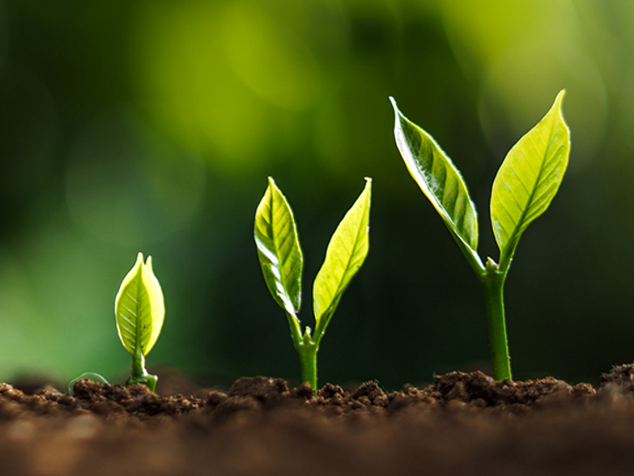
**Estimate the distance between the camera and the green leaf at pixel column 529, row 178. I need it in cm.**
18.1 centimeters

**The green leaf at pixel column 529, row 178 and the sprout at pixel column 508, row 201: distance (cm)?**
0.8 centimeters

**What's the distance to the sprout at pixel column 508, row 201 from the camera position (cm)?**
18.3 centimeters

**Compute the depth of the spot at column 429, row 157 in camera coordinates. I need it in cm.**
18.9 centimeters

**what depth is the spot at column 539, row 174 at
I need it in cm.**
17.9 centimeters

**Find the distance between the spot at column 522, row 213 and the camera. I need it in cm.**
18.2 centimeters

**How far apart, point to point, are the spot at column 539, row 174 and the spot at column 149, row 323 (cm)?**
11.9 centimeters

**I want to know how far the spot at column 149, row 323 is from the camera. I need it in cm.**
19.4 centimeters

